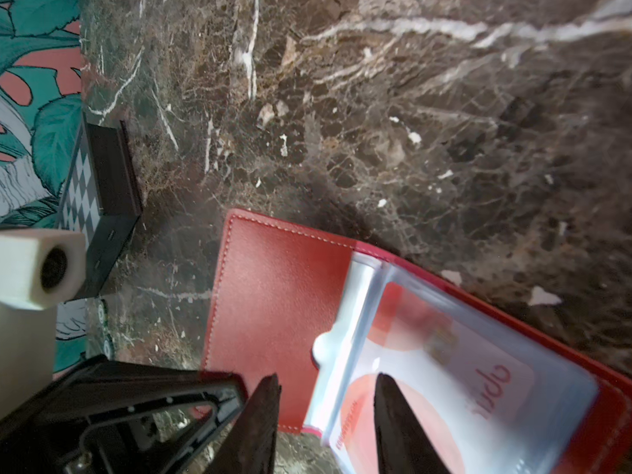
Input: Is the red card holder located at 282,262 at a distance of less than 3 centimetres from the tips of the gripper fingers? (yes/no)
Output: No.
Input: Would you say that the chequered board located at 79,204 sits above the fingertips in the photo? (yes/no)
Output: Yes.
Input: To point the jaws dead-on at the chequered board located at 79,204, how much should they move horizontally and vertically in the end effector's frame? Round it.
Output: Left by 30 centimetres, down by 5 centimetres.
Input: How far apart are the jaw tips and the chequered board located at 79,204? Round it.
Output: 41 centimetres.
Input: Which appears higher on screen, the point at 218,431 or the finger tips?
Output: The finger tips.
